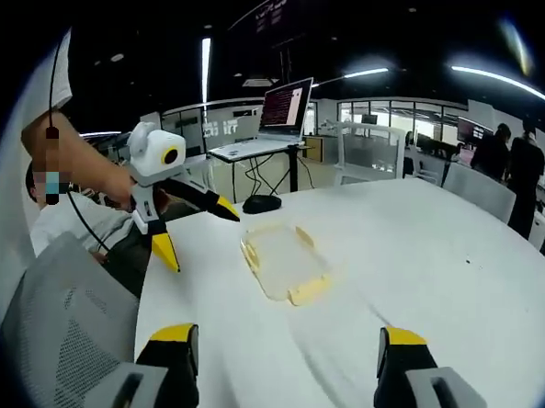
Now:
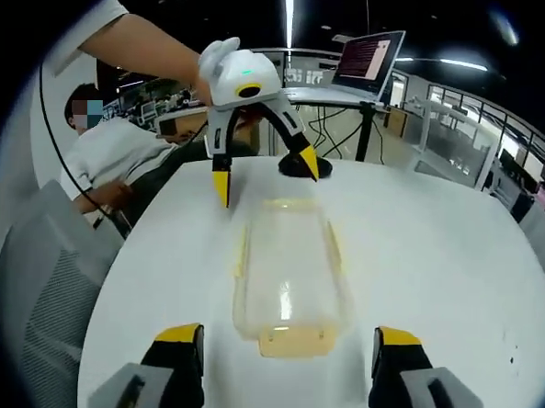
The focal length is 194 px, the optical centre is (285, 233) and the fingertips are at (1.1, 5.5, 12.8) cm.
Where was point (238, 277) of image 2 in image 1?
[255, 271]
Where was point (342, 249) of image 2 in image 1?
[310, 240]
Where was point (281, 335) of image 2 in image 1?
[301, 287]
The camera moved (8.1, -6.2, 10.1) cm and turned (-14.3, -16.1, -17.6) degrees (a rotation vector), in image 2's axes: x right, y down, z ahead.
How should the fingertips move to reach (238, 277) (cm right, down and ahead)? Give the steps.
In image 1: (255, 271)
Lens distortion: small
Corrected for the turn = (255, 271) rotated by (14.3, 16.1, 17.6) degrees = (307, 220)
Shift in x = 307 - 238 = 69 px
Pixels from centre = 307 - 285 = 22 px
Depth = (focal length × move right - pixels from centre × move ahead) / shift = (194 × 8.1 - 22 × 10.1) / 69 = (1571.4 - 222.2) / 69 = 1349.2 / 69 = 19.6 cm
Right of the camera ≈ -4.9 cm
Down from the camera ≈ 4.6 cm
Offset = (right, down, depth) - fingertips = (-4.9, 4.6, 19.6) - (1.1, 5.5, 12.8) = (-6.0, -0.9, 6.8) cm
If I closed now, would that point be between the fingertips? no
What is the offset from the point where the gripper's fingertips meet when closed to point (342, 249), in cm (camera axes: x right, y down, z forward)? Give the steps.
In image 1: (310, 240)
Lens distortion: small
Corrected for the turn = (310, 240) rotated by (14.3, 16.1, 17.6) degrees = (374, 207)
Shift in y = 207 - 249 = -42 px
Pixels from centre = 207 - 233 = -26 px
Depth = (focal length × move down - pixels from centre × move ahead) / shift = (194 × (-6.2) - (-26) × 10.1) / (-42) = (-1202.8 - (-262.6)) / (-42) = -940.2 / (-42) = 22.4 cm
Right of the camera ≈ 6.8 cm
Down from the camera ≈ 1.9 cm
Offset = (right, down, depth) - fingertips = (6.8, 1.9, 22.4) - (1.1, 5.5, 12.8) = (5.7, -3.6, 9.6) cm
If I closed now, would that point be between the fingertips? no
